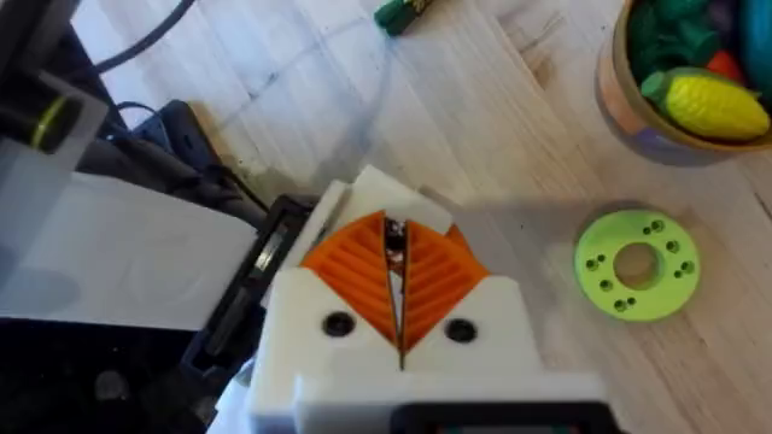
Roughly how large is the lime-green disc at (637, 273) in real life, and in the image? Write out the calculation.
True span ≈ 8.8 cm
Endpoints: (637, 210), (637, 321)
Apparent span = 321 - 210 = 111 px
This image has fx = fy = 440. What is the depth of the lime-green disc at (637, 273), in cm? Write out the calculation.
Depth = focal length * true span / apparent span = 440 * 8.8 / 111 = 34.9 cm
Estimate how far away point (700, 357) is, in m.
0.356
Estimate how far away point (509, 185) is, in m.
0.382
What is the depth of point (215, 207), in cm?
23.5
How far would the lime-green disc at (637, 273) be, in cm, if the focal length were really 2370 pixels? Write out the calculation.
Depth = focal length * true span / apparent span = 2370 * 8.8 / 111 = 187.9 cm
